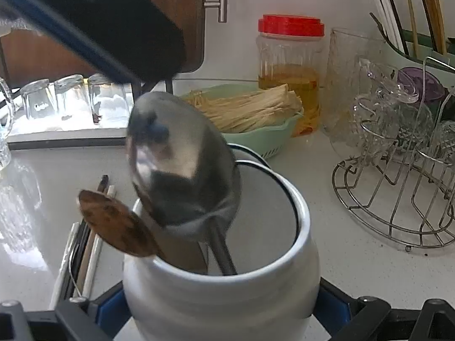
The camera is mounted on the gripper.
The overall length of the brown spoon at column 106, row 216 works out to 1.1 inches.
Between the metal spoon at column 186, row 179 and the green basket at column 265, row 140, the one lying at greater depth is the green basket.
